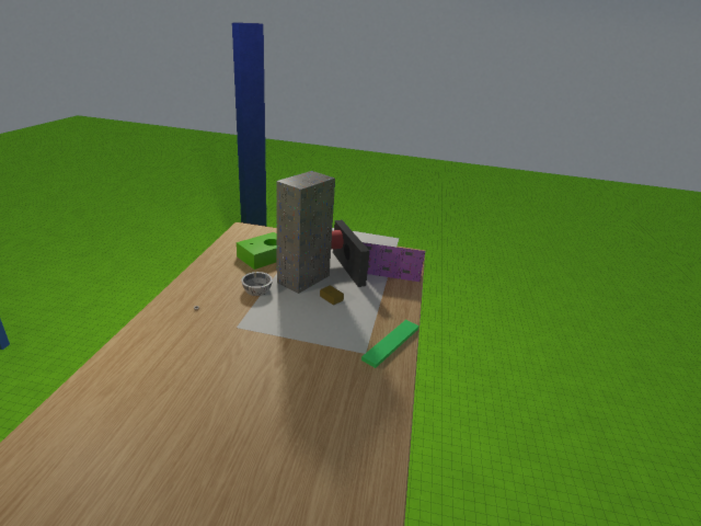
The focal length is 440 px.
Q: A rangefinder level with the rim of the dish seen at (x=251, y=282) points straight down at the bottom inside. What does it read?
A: 2.4 cm
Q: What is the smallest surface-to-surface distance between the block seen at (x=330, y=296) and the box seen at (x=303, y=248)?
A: 4.2 cm
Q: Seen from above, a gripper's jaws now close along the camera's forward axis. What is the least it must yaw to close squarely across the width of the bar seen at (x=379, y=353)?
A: 53°
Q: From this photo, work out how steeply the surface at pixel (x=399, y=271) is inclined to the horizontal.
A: 90°
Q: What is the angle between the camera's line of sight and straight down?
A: 61°
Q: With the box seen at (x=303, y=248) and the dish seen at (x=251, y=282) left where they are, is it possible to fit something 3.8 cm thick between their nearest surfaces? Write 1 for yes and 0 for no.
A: 0
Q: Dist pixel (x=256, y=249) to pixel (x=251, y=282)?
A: 10.8 cm
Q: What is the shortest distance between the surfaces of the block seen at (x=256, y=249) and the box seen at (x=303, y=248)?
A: 6.4 cm
